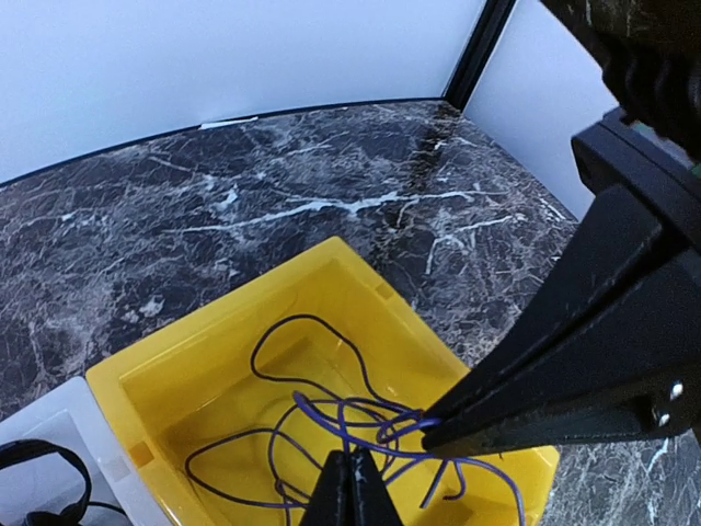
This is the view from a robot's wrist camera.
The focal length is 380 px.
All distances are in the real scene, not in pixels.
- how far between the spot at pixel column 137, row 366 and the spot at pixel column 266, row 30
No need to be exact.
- 33 cm.
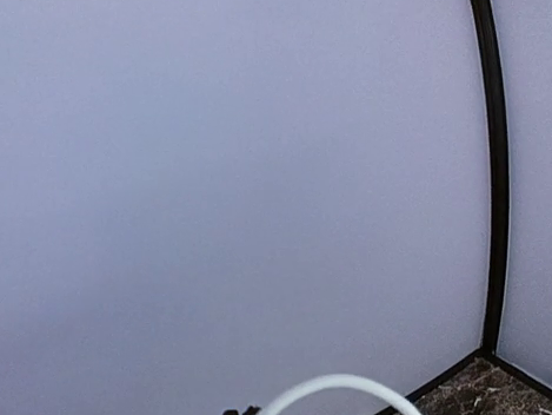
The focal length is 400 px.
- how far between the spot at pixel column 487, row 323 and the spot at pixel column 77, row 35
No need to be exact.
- 99 cm.
